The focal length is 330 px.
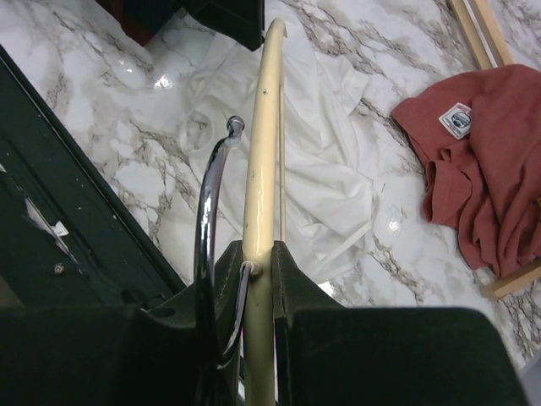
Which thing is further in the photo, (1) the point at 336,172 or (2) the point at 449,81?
(2) the point at 449,81

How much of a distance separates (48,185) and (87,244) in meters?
0.076

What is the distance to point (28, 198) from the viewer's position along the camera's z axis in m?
0.345

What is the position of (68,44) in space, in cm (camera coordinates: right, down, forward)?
(-23.0, -18.1, 37.0)

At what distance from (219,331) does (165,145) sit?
33.5cm

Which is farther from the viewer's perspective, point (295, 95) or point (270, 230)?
point (295, 95)

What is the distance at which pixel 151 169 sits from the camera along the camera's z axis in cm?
36.9

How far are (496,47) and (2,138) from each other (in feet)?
1.920

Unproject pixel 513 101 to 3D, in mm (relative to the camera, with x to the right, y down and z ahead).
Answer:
(288, -123, 392)

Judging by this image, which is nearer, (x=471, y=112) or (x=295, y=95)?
(x=295, y=95)

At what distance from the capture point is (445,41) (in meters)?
0.452

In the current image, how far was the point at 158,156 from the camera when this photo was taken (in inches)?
14.65

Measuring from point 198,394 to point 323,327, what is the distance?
0.044 meters

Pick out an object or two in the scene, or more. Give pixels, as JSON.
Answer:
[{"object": "hanger", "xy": [261, 152]}]

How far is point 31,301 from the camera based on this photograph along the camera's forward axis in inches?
13.10

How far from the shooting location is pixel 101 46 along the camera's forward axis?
1.233 feet

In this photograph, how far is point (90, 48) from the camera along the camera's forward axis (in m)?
0.373

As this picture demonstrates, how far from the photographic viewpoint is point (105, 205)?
35.7cm
